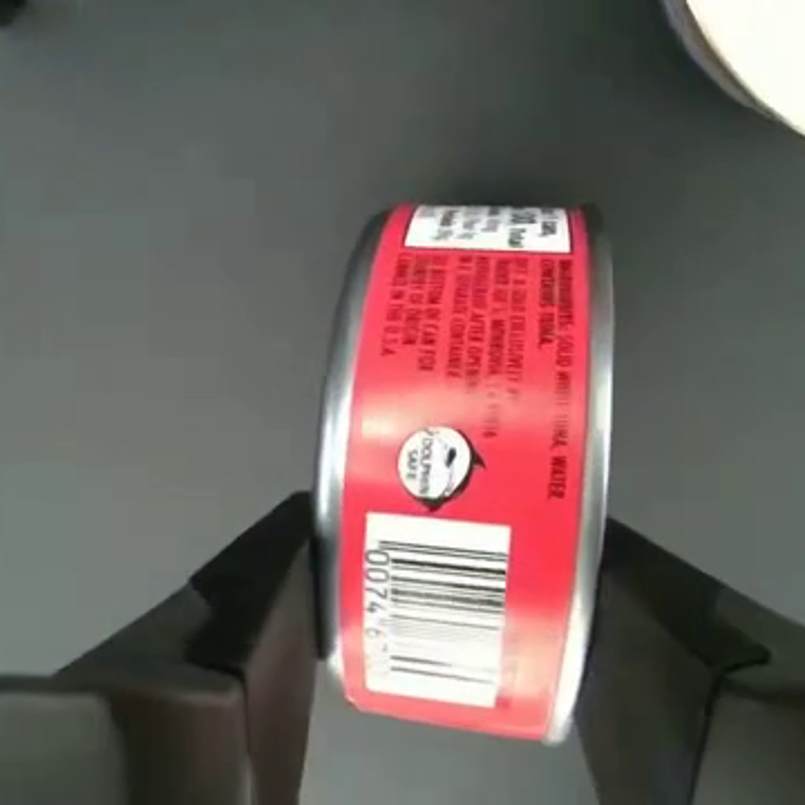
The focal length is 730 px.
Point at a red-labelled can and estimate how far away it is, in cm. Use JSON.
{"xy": [466, 448], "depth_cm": 8.2}
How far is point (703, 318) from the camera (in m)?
0.143
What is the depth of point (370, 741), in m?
0.205
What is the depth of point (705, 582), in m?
0.075
